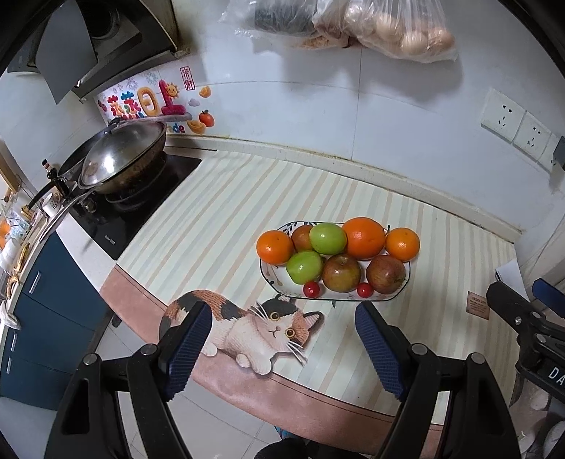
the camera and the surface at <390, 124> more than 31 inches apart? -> No.
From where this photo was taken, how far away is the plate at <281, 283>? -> 38.4 centimeters.
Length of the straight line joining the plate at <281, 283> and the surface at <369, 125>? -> 38.3 centimeters.
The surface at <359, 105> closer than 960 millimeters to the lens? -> Yes.
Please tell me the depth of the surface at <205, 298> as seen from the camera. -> 39.4 centimeters.
